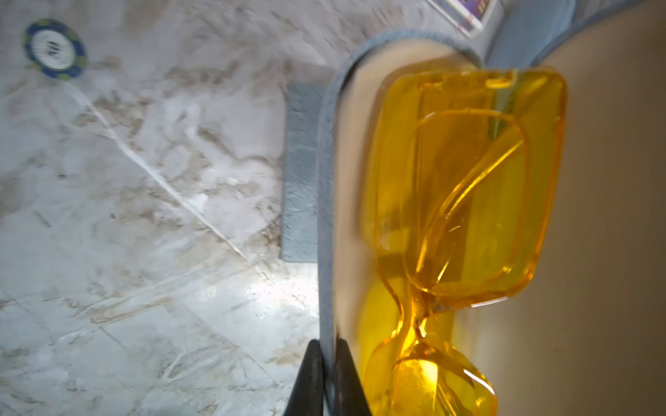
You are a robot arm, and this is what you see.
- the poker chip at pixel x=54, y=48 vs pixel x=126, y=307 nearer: The poker chip at pixel x=54, y=48.
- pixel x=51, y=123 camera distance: 202mm.
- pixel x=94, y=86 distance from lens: 206mm.
